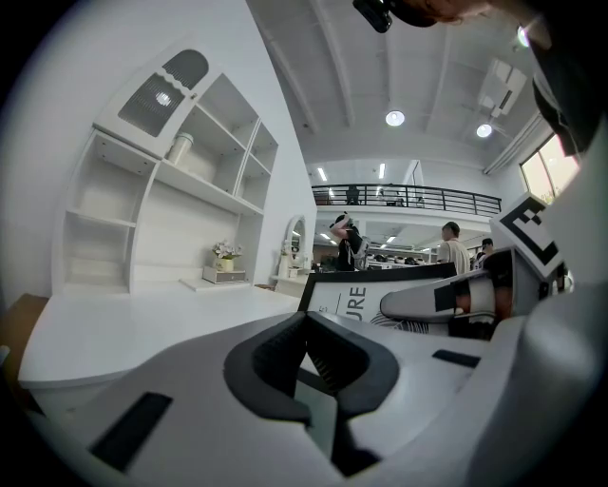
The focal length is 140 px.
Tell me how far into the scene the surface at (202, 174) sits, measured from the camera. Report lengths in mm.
Around 718 mm.
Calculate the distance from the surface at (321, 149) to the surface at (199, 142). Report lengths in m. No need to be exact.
It's about 4.83 m.
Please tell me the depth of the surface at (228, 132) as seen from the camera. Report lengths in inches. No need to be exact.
Roughly 23 in from the viewpoint.
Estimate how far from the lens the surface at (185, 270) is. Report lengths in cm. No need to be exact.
67 cm or so.
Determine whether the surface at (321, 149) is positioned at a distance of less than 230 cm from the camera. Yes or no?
No.
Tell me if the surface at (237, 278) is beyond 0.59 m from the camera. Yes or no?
Yes.
